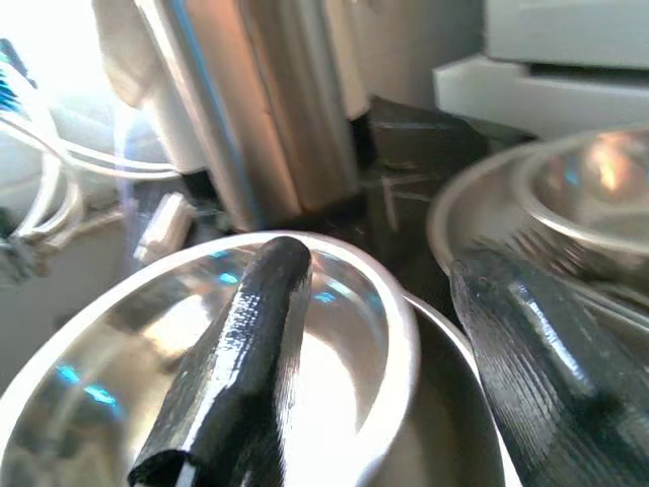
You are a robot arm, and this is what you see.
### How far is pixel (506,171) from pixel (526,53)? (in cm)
Best guess: 22.0 cm.

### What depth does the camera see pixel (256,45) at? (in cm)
About 25.8 cm.

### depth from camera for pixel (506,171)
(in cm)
It's 24.8 cm away.

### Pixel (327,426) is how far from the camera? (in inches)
Pixel (327,426) sits about 5.8 in away.

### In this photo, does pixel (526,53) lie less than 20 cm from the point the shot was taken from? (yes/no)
No.

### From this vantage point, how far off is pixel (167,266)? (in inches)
Pixel (167,266) sits about 7.7 in away.

